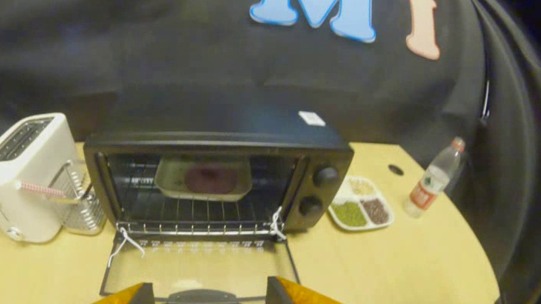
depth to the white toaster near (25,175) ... 8 inches
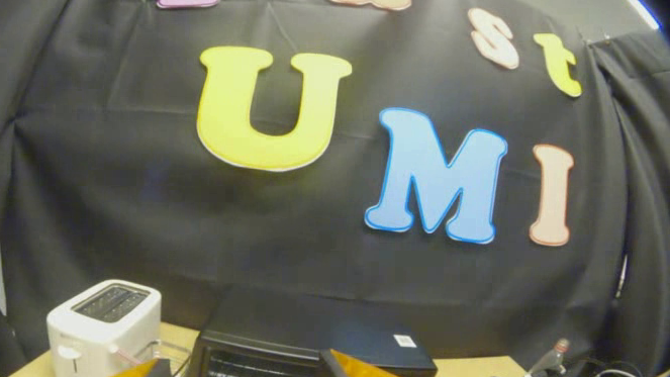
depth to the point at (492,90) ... 32 inches
